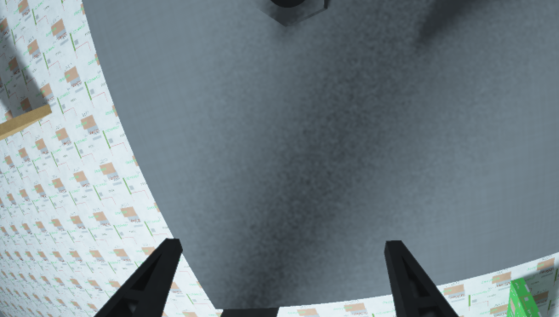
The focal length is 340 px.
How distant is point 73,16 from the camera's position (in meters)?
1.102

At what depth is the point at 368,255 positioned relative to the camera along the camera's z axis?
0.193m

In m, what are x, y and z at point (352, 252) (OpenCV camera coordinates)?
(0.044, 0.058, 0.195)

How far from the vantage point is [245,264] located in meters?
0.218

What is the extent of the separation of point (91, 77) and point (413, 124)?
1.359m

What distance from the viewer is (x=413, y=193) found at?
0.171 meters

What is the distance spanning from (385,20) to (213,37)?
86 millimetres

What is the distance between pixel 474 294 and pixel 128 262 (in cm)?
165.8

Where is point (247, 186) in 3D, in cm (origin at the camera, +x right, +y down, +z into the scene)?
(-1.9, 1.6, 19.2)

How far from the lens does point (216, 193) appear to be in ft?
0.654

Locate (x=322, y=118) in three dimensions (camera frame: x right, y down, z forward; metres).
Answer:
(0.021, -0.020, 0.167)

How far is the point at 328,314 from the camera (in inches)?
54.79

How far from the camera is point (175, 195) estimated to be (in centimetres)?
20.8

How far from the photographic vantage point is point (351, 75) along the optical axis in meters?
0.154

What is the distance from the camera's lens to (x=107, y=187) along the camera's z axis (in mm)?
1392
